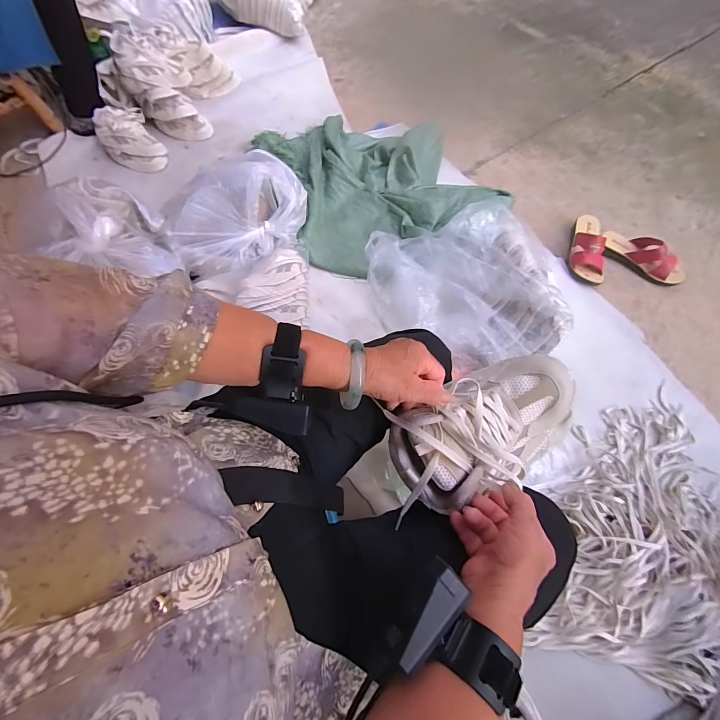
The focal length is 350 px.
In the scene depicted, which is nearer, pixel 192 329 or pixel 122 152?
pixel 192 329

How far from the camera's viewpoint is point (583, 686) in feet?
2.074

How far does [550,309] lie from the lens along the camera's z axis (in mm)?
757

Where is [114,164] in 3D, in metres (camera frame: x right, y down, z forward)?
(-0.855, -0.681, 1.222)

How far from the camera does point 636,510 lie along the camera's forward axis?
718 mm

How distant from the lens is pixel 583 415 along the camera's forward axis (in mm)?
823

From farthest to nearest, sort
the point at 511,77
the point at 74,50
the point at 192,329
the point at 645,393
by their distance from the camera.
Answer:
the point at 511,77
the point at 74,50
the point at 645,393
the point at 192,329

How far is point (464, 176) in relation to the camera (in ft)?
3.694

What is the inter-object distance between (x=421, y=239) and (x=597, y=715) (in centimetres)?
99.5

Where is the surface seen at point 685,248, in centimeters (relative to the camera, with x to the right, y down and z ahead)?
(94.3, -32.4, 101.5)

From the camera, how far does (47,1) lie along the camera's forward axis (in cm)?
106.1

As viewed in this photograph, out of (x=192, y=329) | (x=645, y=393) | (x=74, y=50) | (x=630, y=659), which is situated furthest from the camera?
(x=74, y=50)

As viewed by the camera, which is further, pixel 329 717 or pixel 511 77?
pixel 511 77

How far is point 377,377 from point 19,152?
1.638m

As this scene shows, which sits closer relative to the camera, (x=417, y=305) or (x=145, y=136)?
(x=417, y=305)

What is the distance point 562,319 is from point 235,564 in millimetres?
761

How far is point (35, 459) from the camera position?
0.472 ft

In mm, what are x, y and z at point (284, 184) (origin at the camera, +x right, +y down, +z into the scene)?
(-170, -396, 790)

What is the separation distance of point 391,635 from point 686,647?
2.384ft

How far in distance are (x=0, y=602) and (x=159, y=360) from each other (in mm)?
167

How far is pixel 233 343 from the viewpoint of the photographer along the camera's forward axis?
0.926 ft

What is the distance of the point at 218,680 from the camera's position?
0.544ft

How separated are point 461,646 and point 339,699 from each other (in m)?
0.120
